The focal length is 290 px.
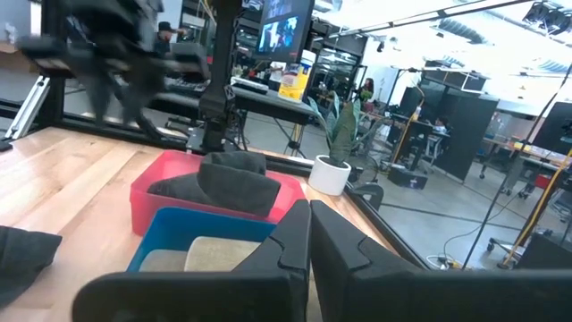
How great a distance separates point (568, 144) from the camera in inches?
89.49

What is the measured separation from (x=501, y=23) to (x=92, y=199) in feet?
16.834

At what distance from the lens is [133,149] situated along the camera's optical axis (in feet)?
2.147

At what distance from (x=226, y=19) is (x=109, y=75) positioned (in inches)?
14.54

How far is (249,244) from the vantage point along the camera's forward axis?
11.90 inches

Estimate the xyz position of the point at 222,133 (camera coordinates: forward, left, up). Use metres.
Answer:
(0.724, 0.153, 0.072)

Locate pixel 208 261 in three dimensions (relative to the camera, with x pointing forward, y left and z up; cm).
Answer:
(25.3, 6.6, -8.7)

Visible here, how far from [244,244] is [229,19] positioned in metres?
0.503

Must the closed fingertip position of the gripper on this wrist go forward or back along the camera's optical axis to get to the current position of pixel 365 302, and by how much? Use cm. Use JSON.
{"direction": "back", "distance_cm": 5.3}

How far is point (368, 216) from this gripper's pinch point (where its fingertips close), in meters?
0.579

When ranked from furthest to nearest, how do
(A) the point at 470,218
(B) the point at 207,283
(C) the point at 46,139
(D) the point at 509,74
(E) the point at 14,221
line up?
(D) the point at 509,74 → (A) the point at 470,218 → (C) the point at 46,139 → (E) the point at 14,221 → (B) the point at 207,283

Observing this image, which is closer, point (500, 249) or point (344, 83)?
point (500, 249)

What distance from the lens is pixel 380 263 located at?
6.1 cm

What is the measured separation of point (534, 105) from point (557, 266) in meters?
3.383

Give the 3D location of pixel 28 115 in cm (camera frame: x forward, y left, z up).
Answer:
(57.5, 51.4, 9.4)

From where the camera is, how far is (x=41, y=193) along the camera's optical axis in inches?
16.28

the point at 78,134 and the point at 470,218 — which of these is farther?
the point at 470,218

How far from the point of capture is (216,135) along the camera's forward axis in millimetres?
723

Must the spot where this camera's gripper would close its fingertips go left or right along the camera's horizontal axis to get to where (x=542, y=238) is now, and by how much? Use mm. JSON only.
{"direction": "right", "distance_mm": 1568}

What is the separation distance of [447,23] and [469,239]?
2.941 meters

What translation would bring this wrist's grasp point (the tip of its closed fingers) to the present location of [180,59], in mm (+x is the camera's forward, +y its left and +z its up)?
(221, 129, 136)

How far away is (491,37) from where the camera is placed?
4.033 meters

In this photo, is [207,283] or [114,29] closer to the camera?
[207,283]

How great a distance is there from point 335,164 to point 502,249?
3218 millimetres

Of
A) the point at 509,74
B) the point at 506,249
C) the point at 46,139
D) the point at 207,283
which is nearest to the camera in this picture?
the point at 207,283

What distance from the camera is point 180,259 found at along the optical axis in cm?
29.2

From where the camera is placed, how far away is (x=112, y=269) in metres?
0.316
